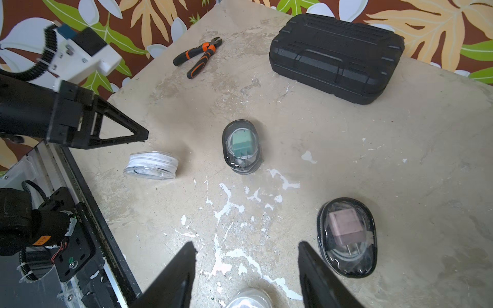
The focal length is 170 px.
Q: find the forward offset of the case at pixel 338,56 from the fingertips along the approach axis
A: 12.6 in
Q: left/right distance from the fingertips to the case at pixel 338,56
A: right 7.0 in
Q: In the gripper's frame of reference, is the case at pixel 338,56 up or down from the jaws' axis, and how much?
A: up 3.8 in
